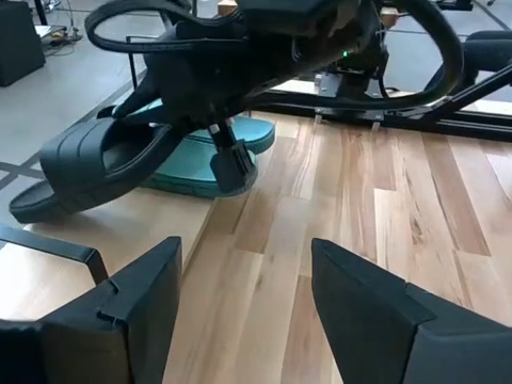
To line up with the black slide located at [99, 160], the gripper must shift left.
The black slide located at [99, 160] lies at roughly 338 millimetres from the camera.
